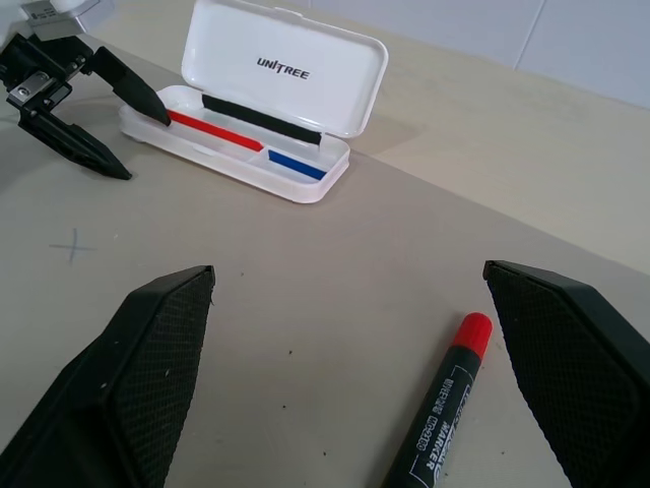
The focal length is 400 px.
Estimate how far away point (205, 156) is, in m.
0.33
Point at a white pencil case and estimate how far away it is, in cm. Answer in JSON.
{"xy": [275, 102], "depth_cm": 38.3}
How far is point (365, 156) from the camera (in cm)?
38.6
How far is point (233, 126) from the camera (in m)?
0.39
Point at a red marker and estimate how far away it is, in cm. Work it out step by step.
Position in the image: (439, 408)
Edge pixels: (425, 397), (460, 414)
Size in the image = √((460 - 425)² + (414 - 397)²) = 39 px
Actual size ≈ 1.8 cm
Distance = focal length · actual size / size in the image = 400 · 1.8 / 39 = 18.5 cm
